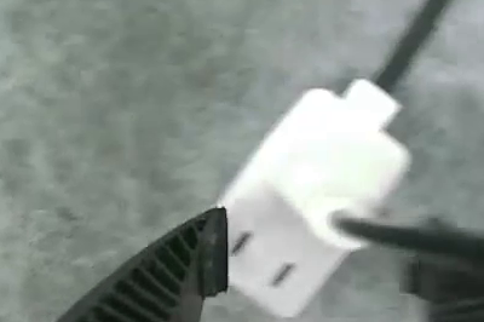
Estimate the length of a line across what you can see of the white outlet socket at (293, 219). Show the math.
True size ~ 6.6 cm
Endpoints: (239, 291), (388, 96)
Apparent size = sqrt((388 - 239)**2 + (291 - 96)**2) = 245 px
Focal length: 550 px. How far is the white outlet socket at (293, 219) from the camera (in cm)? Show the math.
Depth = focal length * true size / apparent size = 550 * 6.6 / 245 = 14.8 cm
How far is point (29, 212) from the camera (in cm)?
15.8
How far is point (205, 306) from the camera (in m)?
0.158
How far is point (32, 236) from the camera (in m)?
0.159
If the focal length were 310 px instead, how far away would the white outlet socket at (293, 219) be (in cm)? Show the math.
Depth = focal length * true size / apparent size = 310 * 6.6 / 245 = 8.4 cm
